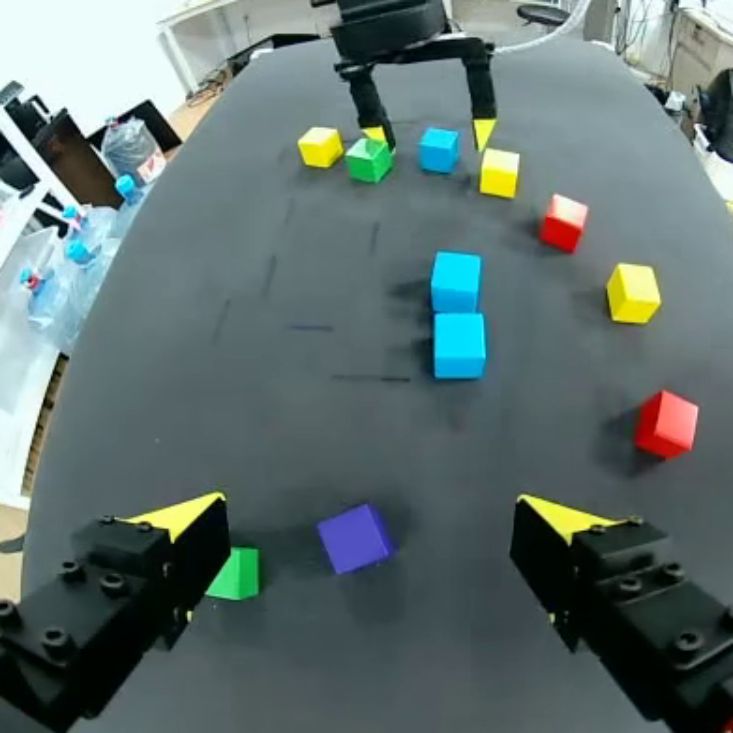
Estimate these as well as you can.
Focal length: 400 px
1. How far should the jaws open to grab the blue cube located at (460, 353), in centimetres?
3.0 cm wide.
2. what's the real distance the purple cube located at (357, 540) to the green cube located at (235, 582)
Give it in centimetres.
Around 7.6 cm, point to point.
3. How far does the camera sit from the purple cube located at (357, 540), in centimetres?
Approximately 18.8 cm.
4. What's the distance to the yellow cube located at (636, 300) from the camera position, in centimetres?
Its depth is about 21.9 cm.
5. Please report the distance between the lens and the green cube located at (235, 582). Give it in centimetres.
18.6 cm, roughly.
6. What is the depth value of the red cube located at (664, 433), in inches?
Its depth is about 7.1 in.
